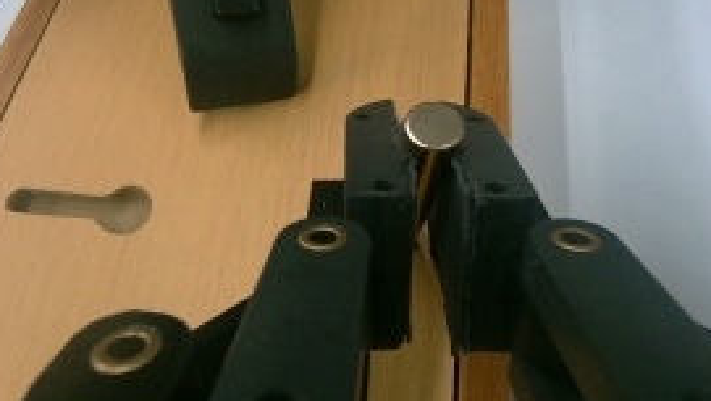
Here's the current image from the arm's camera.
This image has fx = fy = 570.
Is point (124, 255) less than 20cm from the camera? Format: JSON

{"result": true}

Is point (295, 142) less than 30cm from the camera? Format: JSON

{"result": true}

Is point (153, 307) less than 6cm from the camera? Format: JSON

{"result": false}

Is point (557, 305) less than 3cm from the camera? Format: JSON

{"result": false}

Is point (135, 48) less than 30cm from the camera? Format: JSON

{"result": true}

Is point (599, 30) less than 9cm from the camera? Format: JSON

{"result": false}

